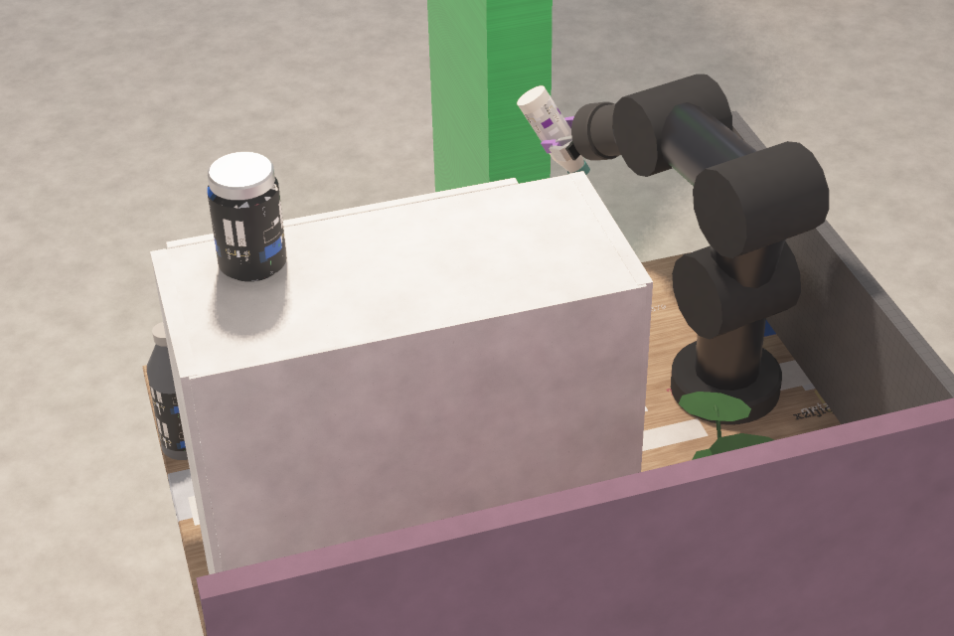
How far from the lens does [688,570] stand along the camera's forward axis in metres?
1.212

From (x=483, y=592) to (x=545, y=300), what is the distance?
39.7 centimetres

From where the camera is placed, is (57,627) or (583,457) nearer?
(583,457)

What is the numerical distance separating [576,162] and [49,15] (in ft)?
8.698

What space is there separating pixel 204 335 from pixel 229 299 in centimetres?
5.4

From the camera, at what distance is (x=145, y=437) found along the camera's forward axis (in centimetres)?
314.8

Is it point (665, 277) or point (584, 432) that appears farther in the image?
point (665, 277)

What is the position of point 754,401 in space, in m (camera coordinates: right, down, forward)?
(0.341, 0.103, 1.992)

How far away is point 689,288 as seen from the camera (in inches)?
76.42

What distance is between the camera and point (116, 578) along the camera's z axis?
2.866 metres

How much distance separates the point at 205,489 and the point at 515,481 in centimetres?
30.9

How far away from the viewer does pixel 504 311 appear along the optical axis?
147.5cm

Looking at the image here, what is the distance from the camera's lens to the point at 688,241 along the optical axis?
3.610m

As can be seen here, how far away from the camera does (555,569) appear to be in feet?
3.821

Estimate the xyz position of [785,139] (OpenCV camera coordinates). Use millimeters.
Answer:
(747, -432, 3924)

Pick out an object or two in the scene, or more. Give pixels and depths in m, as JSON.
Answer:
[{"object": "jar", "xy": [246, 217], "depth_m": 1.463}]

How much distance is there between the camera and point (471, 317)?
147.0cm
